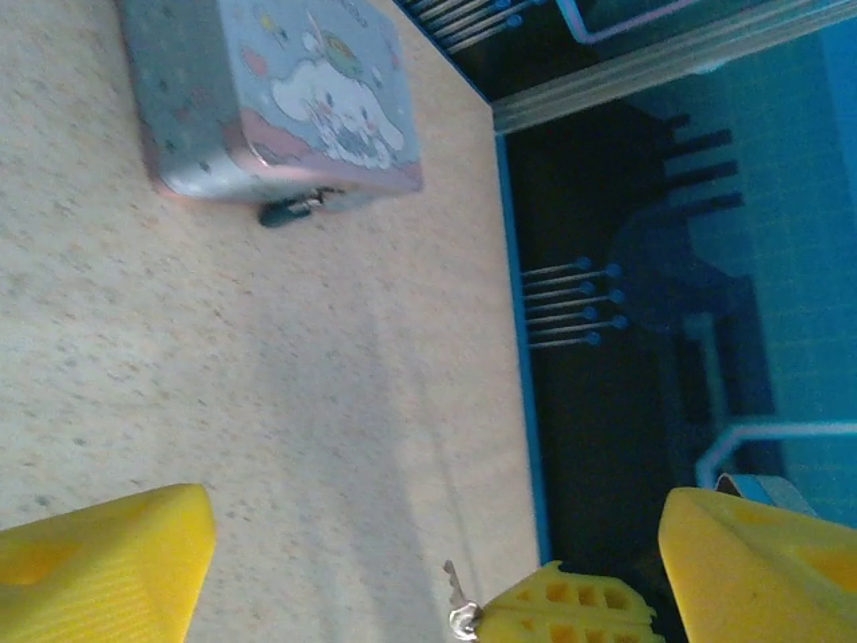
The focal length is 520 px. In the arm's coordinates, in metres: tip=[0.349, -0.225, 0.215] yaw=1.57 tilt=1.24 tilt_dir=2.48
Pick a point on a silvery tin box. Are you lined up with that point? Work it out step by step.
Silvery tin box: at (268, 94)
Where the gripper would land if lowered vertically: left of the picture
Error right in the picture ≈ 0.044 m
Error up in the picture ≈ 0.194 m
Picture right, in the arm's axes = (cos(yaw), sin(yaw)) = (cos(1.57), sin(1.57)) = (0.001, 1.000)
Picture up, in the arm's axes = (-sin(yaw), cos(yaw)) = (-1.000, 0.001)
Move = error right * picture right + error up * picture up = 0.044 * (0.001, 1.000) + 0.194 * (-1.000, 0.001) = (-0.194, 0.044) m
New position = tip + move = (0.349, -0.225) + (-0.194, 0.044) = (0.155, -0.181) m
Distance to move = sqrt((-0.194)^2 + 0.044^2) = 0.199 m
Lined up (within 0.02 m)? 0.199 >= 0.02, so no
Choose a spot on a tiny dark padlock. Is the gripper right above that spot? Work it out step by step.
Tiny dark padlock: at (288, 210)
Where the gripper would land if lowered vertically: left of the picture
Error right in the picture ≈ 0.113 m
Error up in the picture ≈ 0.183 m
Picture right, in the arm's axes = (cos(yaw), sin(yaw)) = (cos(1.57), sin(1.57)) = (0.001, 1.000)
Picture up, in the arm's axes = (-sin(yaw), cos(yaw)) = (-1.000, 0.001)
Move = error right * picture right + error up * picture up = 0.113 * (0.001, 1.000) + 0.183 * (-1.000, 0.001) = (-0.183, 0.113) m
New position = tip + move = (0.349, -0.225) + (-0.183, 0.113) = (0.166, -0.112) m
Distance to move = sqrt((-0.183)^2 + 0.113^2) = 0.215 m
Lined up (within 0.02 m)? 0.215 >= 0.02, so no
